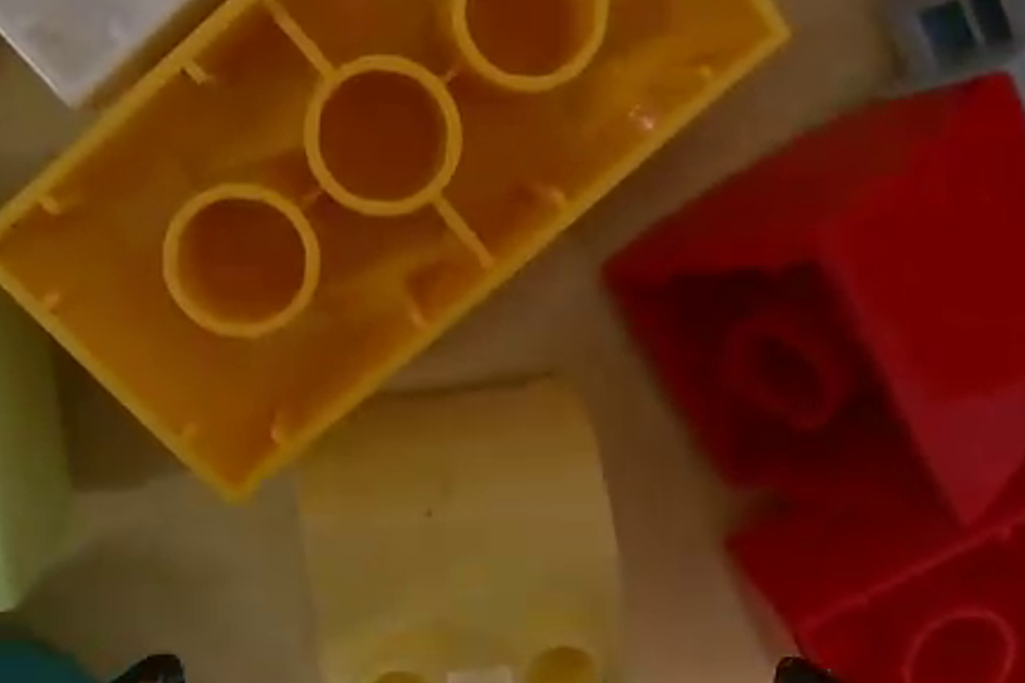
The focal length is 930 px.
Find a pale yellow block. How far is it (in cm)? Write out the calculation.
Pixel: (463, 605)
Edges: (319, 646), (620, 601)
Span in pixels = sqrt((620 - 319)^2 + (646 - 601)^2) = 304 px
Real span: about 3.2 cm
Depth = focal length * real span / span in pixels = 930 * 3.2 / 304 = 9.8 cm
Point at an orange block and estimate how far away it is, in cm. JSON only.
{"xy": [383, 136], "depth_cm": 8.4}
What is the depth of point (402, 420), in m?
0.103
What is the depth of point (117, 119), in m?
0.076
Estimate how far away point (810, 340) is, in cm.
8.9
